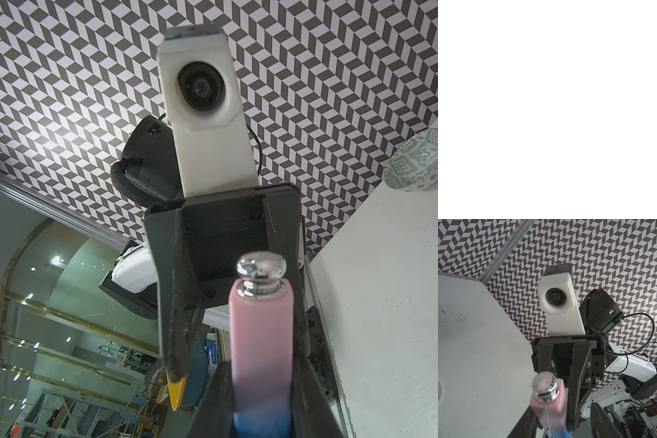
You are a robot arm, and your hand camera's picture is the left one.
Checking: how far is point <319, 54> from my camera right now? 48.5cm
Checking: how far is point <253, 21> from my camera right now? 47.4cm
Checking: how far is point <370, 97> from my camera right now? 50.8cm
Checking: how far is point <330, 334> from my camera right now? 45.6cm
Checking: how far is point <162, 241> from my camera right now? 11.9cm
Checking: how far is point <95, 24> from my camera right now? 50.1cm
